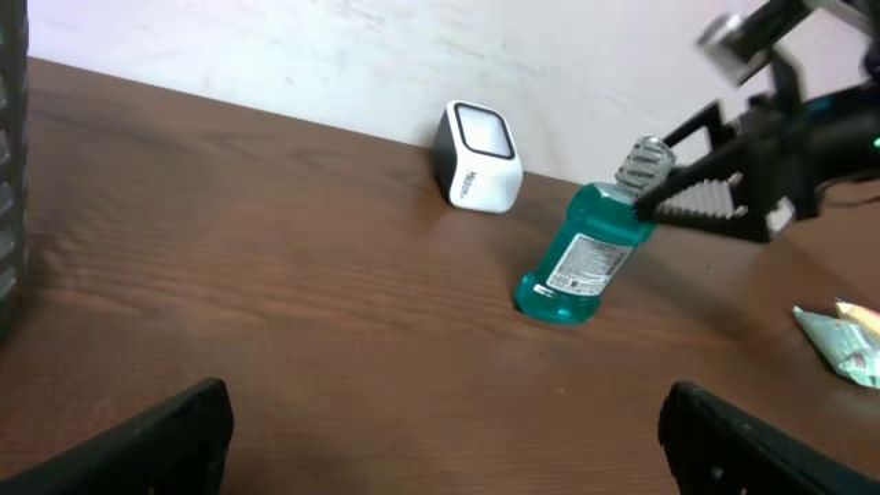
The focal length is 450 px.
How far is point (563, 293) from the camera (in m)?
0.381
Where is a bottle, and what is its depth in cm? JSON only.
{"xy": [602, 233], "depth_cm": 34.1}
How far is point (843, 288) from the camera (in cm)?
80.2
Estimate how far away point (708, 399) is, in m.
0.082
